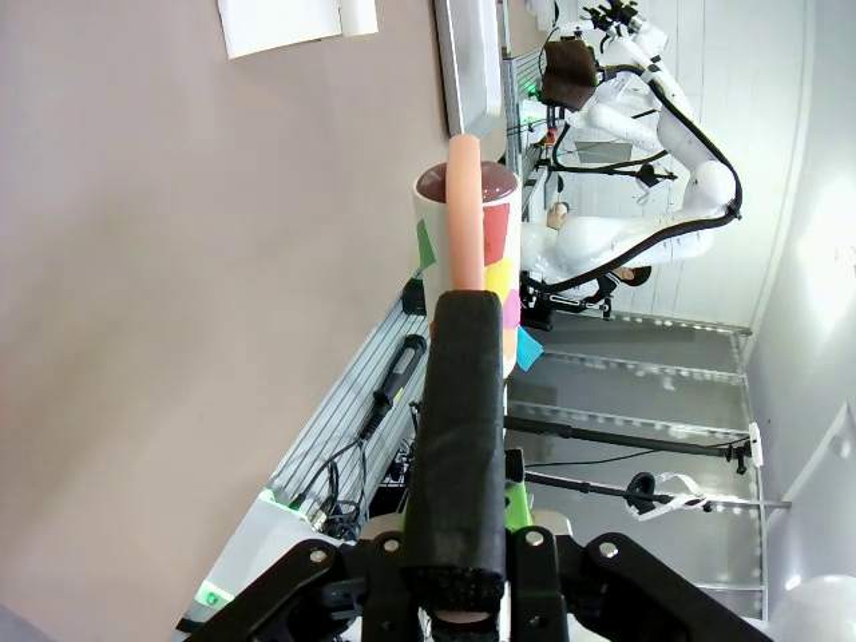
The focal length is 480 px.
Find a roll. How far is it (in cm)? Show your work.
Position in the image: (470, 220)
Endpoints: (447, 212), (482, 211)
Apparent span = sqrt((482 - 447)^2 + (212 - 211)^2) = 35 px
Actual span ≈ 1.1 cm
Depth = focal length * actual span / apparent span = 480 * 1.1 / 35 = 15.1 cm
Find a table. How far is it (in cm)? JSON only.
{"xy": [201, 268], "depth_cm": 31.2}
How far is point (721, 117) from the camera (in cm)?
305.4
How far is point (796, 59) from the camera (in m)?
2.488
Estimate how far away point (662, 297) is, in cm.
414.1
